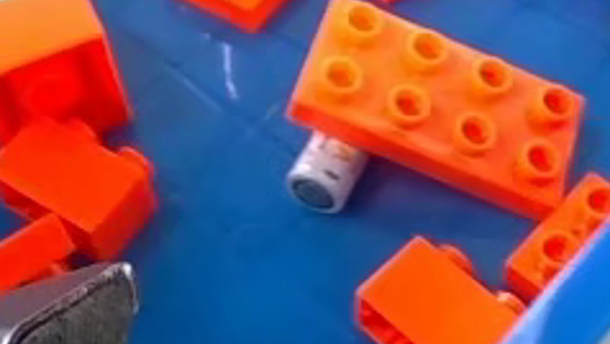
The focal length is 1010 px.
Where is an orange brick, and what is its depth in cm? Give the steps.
Pixel: (408, 96)
Edge pixels: (310, 54), (569, 160)
Size in pixels = sqrt((569 - 310)^2 + (160 - 54)^2) = 280 px
Real size: about 6.0 cm
Depth = focal length * real size / size in pixels = 1010 * 6.0 / 280 = 21.6 cm
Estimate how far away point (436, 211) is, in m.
0.224
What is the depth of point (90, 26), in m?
0.215
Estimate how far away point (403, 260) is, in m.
0.202
